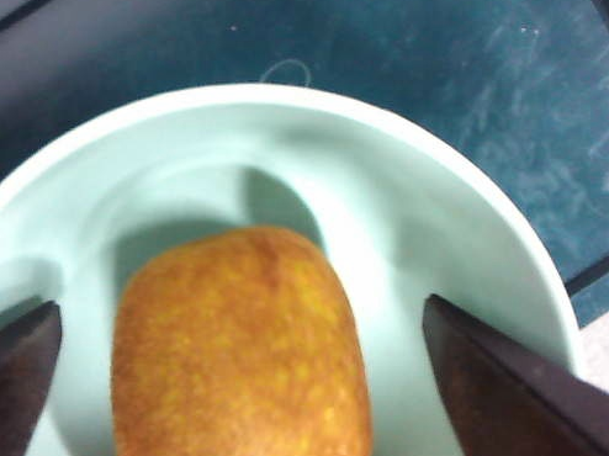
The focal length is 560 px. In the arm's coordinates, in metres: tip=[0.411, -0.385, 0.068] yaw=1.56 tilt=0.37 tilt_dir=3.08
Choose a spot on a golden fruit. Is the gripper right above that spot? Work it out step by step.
Golden fruit: at (243, 358)
Going straight down, the gripper lands at: (249, 313)
Gap right in the image ≈ -0.002 m
Gap up in the image ≈ -0.006 m
Image right, in the arm's axes = (cos(yaw), sin(yaw)) = (cos(1.56), sin(1.56)) = (0.011, 1.000)
Image up, in the arm's axes = (-sin(yaw), cos(yaw)) = (-1.000, 0.011)
Move = gap right * image right + gap up * image up = -0.002 * (0.011, 1.000) + (-0.006) * (-1.000, 0.011) = (0.006, -0.002) m
Target = tip + move = (0.411, -0.385) + (0.006, -0.002) = (0.417, -0.387) m
Length of the move = sqrt(0.006^2 + (-0.002)^2) = 0.006 m
Lined up (within 0.02 m)? 0.006 < 0.02, so yes
